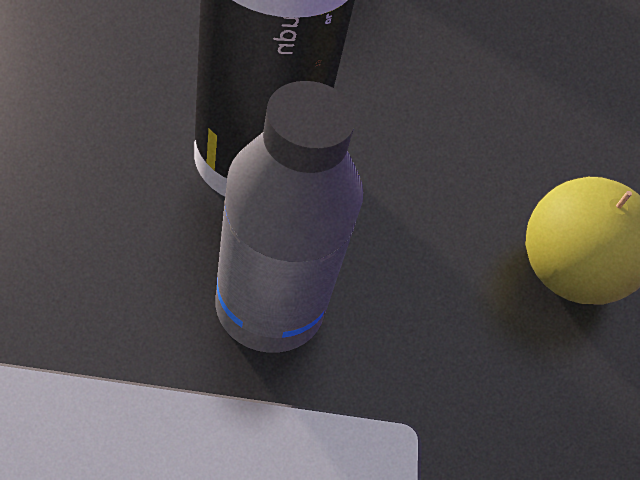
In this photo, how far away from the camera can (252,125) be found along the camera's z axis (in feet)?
1.172

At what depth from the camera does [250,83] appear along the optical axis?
33.7 centimetres

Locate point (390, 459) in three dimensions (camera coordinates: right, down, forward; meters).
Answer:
(0.029, 0.090, 0.331)

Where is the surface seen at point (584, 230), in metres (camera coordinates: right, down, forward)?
(0.119, -0.004, 0.363)

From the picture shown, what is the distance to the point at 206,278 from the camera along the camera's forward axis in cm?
37.8

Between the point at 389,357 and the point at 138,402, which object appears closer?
the point at 138,402

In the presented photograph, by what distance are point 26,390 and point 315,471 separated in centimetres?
12.1

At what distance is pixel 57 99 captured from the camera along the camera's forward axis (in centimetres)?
42.4

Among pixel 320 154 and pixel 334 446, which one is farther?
pixel 334 446

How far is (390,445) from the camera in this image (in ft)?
1.097

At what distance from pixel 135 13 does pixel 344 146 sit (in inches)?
9.88

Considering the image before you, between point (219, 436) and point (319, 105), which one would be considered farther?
point (219, 436)

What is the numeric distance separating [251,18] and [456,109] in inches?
7.45

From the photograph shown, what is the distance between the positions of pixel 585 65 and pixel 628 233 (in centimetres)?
18.1

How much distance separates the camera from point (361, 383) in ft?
1.184

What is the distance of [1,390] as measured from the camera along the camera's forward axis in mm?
322

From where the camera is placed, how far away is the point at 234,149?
0.374m
